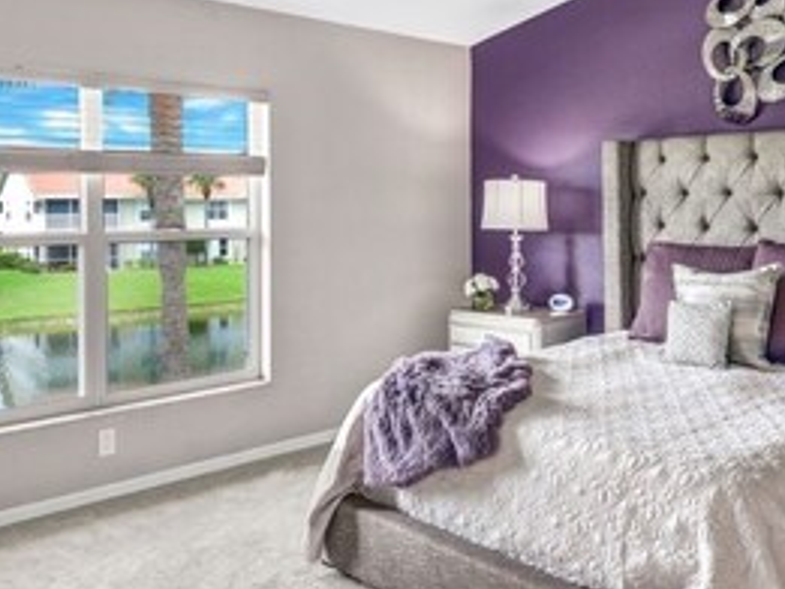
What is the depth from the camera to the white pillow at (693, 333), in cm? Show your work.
Edges: (664, 334), (730, 333)
Actual size parallel to the image plane ≈ 24.7 cm
Apparent size = √((730 − 664)² + (334 − 333)²) = 66 px
Focal length ≈ 820 px
Depth = focal length × actual size / apparent size = 820 × 24.7 / 66 = 306.9 cm
